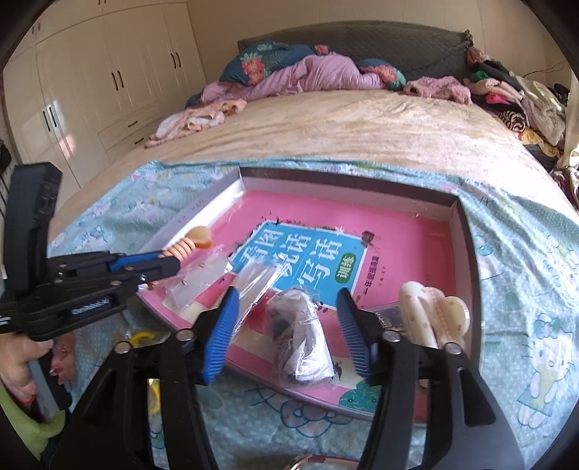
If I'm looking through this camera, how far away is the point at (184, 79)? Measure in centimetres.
~193.2 centimetres
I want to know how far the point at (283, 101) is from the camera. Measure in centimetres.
~98.3 centimetres
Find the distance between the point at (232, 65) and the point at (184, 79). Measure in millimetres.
~1545 millimetres
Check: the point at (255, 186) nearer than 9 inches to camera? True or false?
false
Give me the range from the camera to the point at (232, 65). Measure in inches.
~39.8 inches
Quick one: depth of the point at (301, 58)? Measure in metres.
~1.079 metres
